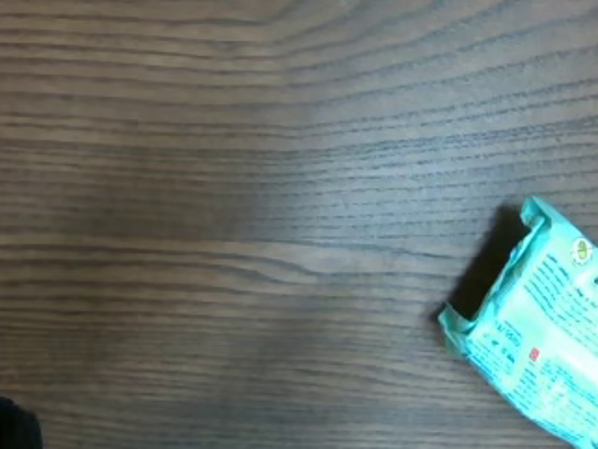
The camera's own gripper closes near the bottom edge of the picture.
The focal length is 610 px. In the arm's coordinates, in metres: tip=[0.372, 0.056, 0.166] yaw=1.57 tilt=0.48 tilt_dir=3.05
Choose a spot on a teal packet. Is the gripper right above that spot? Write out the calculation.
Teal packet: pixel (584, 349)
Going straight down, the gripper lands at: (297, 308)
Offset right in the image ~ 0.119 m
Offset up in the image ~ -0.014 m
Image right, in the arm's axes = (cos(yaw), sin(yaw)) = (cos(1.57), sin(1.57)) = (0.001, 1.000)
Image up, in the arm's axes = (-sin(yaw), cos(yaw)) = (-1.000, 0.001)
Move = offset right * image right + offset up * image up = 0.119 * (0.001, 1.000) + (-0.014) * (-1.000, 0.001) = (0.014, 0.119) m
Goal = tip + move = (0.372, 0.056) + (0.014, 0.119) = (0.386, 0.175) m
Distance to move = sqrt(0.014**2 + 0.119**2) = 0.120 m
Lined up (within 0.02 m)? 0.120 >= 0.02, so no
